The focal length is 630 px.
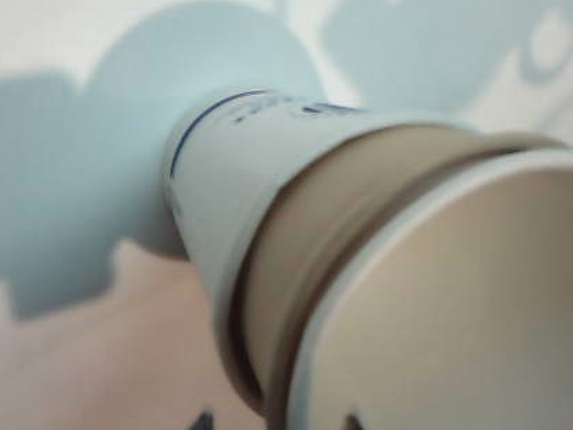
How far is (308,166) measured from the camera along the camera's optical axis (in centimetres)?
11.3

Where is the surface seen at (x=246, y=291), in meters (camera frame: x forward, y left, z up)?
(0.112, 0.007, -0.013)

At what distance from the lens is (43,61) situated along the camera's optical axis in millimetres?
165

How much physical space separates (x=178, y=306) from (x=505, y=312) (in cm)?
10.7

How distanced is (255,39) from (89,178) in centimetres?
6.3

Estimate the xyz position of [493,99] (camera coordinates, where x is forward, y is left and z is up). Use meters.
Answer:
(0.245, -0.082, 0.046)

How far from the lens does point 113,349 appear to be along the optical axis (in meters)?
0.198

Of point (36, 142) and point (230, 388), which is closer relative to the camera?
point (36, 142)

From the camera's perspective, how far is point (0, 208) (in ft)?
0.561

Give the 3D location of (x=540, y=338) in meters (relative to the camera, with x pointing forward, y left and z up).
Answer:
(0.132, -0.054, -0.026)

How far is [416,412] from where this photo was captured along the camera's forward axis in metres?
0.128

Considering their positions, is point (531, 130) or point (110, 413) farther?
point (531, 130)

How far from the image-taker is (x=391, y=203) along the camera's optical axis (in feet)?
0.297

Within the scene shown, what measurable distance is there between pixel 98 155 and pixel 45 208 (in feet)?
0.064

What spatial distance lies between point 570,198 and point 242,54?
108 millimetres

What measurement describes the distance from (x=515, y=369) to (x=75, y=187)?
0.122 m

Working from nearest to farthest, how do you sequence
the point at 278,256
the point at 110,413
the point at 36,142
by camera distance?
the point at 278,256 → the point at 36,142 → the point at 110,413

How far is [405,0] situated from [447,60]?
0.030 m

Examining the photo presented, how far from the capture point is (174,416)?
0.708 ft

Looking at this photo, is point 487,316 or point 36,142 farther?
point 36,142

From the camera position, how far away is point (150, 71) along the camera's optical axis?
0.584 feet

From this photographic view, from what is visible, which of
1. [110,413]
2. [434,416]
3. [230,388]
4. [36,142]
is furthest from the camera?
[230,388]

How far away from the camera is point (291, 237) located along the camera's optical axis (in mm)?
104
